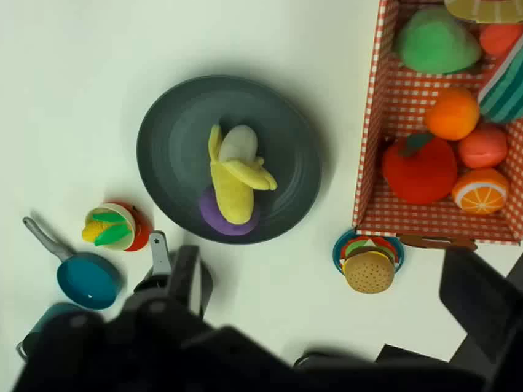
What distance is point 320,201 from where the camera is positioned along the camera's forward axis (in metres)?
0.656

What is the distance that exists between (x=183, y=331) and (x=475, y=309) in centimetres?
9.1

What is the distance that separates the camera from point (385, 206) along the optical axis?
55.5 cm

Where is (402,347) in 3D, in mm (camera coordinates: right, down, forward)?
(238, 260, 781)

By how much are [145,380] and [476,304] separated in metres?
0.099

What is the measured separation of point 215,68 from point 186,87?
0.147 ft

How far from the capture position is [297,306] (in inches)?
30.34

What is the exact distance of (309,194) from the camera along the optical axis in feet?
2.031

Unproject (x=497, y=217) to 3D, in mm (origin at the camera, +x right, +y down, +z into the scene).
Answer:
(267, 25, 531)

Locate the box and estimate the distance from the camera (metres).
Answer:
(371,111), 0.474 metres

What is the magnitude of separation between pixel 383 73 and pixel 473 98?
0.106m

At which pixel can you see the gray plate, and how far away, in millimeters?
(175, 118), 610 millimeters

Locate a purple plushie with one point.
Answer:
(217, 220)

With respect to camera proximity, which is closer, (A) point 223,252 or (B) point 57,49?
(B) point 57,49

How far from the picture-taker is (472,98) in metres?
0.507

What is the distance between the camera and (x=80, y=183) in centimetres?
70.6

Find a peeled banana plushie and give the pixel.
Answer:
(233, 186)

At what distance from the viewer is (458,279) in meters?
0.151

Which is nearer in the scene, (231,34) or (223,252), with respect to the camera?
(231,34)

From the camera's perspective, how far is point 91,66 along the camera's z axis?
1.967ft

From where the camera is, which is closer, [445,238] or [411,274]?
[445,238]
